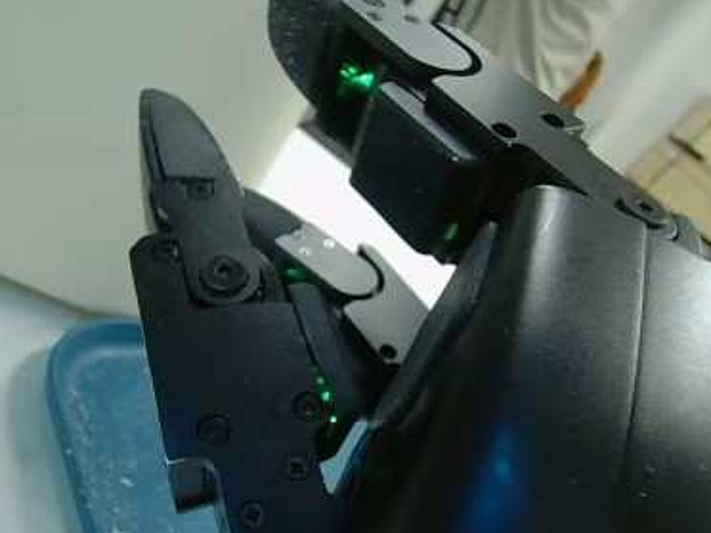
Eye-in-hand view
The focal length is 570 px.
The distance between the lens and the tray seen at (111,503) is 192 millimeters.
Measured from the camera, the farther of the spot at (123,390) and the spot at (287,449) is the spot at (123,390).
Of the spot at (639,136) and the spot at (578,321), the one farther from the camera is the spot at (639,136).
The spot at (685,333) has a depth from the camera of 64 millimeters.
